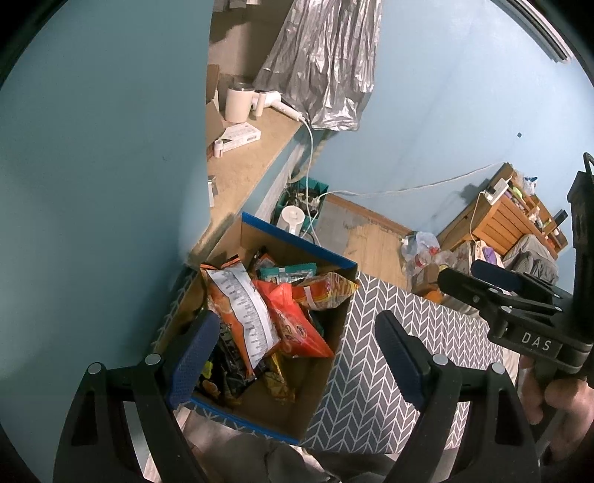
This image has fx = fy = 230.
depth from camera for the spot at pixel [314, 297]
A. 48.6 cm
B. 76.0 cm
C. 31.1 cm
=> C. 31.1 cm
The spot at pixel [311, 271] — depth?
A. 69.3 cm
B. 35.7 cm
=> B. 35.7 cm
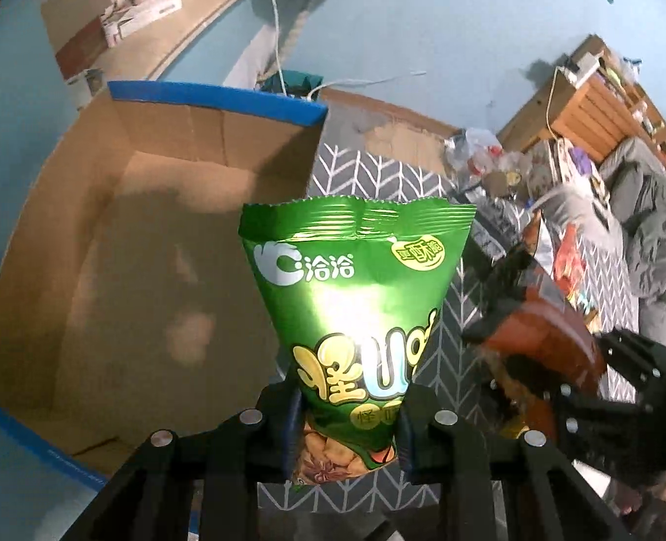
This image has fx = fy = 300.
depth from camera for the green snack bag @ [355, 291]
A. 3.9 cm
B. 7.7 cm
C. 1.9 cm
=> B. 7.7 cm
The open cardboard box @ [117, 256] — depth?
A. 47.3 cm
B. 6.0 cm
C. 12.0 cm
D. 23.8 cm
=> D. 23.8 cm
